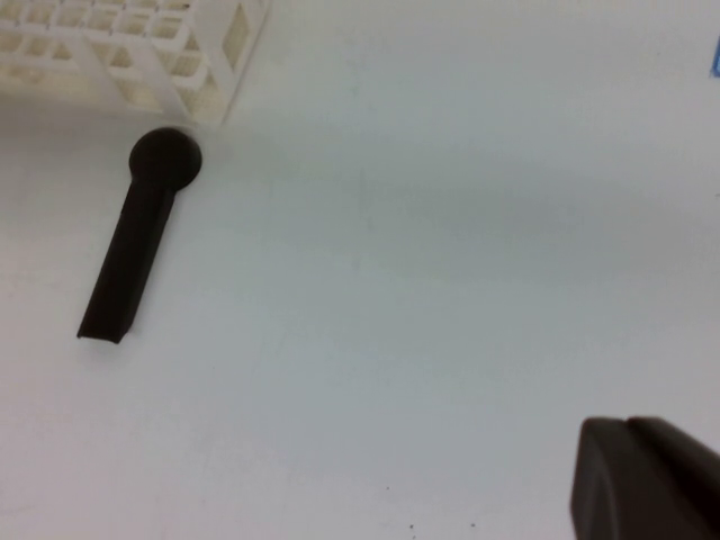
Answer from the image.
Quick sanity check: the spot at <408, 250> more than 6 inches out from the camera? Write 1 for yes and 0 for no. 1
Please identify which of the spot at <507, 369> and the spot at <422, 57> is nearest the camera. The spot at <507, 369>.
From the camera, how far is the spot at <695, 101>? 16.4 inches.
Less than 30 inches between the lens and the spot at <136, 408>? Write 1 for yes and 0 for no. 1
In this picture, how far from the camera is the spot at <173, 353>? 15.5 inches.
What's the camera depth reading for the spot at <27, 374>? 15.8 inches.
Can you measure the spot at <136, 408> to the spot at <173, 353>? 1.4 inches.
